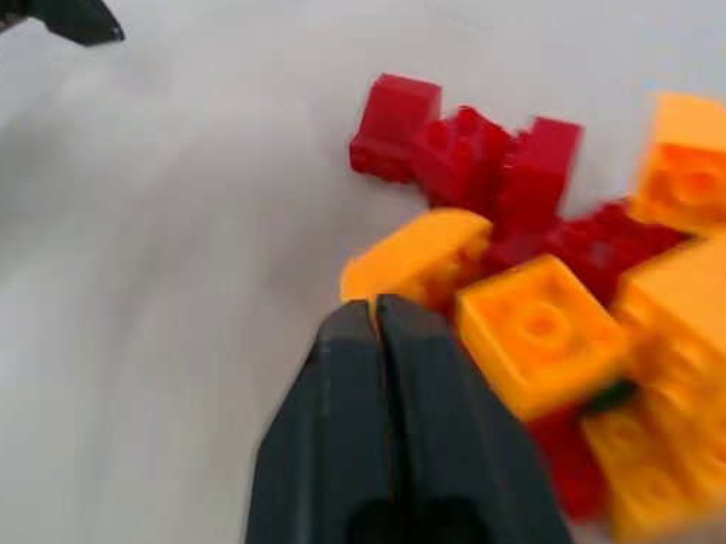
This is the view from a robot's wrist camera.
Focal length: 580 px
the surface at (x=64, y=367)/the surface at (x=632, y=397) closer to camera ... surface at (x=632, y=397)
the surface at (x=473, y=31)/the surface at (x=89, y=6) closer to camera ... surface at (x=89, y=6)
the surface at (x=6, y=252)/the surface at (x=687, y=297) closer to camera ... surface at (x=687, y=297)
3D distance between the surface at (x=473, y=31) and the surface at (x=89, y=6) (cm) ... 19
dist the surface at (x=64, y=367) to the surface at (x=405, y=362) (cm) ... 16
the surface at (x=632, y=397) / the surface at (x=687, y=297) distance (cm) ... 3
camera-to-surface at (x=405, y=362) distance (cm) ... 7
